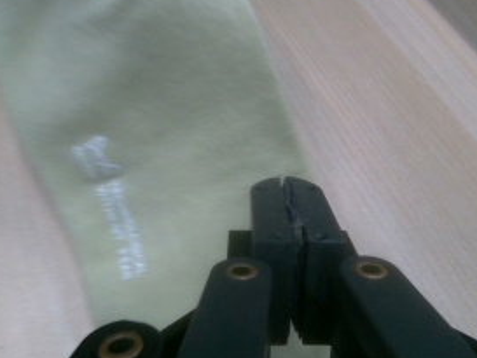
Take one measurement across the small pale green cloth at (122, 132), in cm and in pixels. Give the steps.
Real span ≈ 9.1 cm
Endpoints: (33, 164), (272, 79)
Span in pixels = √((272 − 33)² + (164 − 79)²) = 254 px
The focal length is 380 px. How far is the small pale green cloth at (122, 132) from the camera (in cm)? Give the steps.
Depth = focal length × real span / span in pixels = 380 × 9.1 / 254 = 13.6 cm
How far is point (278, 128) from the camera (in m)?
0.124
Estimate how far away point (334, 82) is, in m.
0.150
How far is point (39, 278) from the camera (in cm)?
11.9
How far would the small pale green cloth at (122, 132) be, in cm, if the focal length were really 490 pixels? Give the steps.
Depth = focal length × real span / span in pixels = 490 × 9.1 / 254 = 17.6 cm
